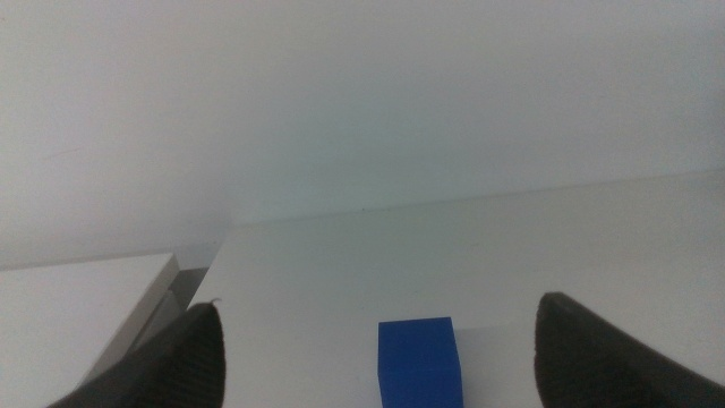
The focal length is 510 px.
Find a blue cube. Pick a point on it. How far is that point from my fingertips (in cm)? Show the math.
Where the fingertips would meet: at (384, 329), depth ≈ 11.9 cm
Blue cube: at (418, 362), depth ≈ 31.7 cm
Ahead = object depth - fingertip depth = 31.7 - 11.9 = 19.8 cm
Right of the fingertips ≈ 2.7 cm
Down from the fingertips ≈ 6.8 cm
Total distance = √(ahead² + right² + down²) = √(19.8² + 2.7² + 6.8²) = 21.1 cm
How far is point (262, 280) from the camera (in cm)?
52.9
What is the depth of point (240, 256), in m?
0.583
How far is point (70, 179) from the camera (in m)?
0.637
